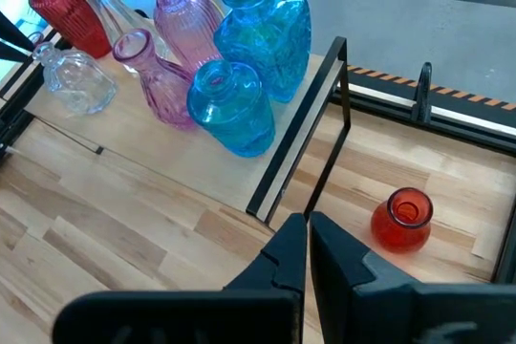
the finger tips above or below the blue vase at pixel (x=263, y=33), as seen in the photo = below
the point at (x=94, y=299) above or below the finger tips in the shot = below
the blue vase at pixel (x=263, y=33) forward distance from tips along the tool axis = 17.9 cm
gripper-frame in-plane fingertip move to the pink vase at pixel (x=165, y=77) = 11.7 cm to the left and 3.7 cm up
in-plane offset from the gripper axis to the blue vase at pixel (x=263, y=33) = 2.2 cm to the left and 7.3 cm up
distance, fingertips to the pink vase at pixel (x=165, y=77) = 24.5 cm
